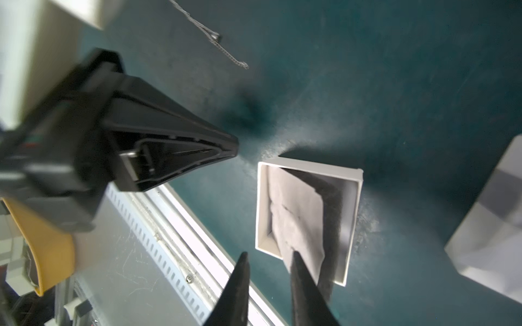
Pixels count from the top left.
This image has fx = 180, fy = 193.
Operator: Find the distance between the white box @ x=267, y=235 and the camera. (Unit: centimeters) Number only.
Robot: 16.5
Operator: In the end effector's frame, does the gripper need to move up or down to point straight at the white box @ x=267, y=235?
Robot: down
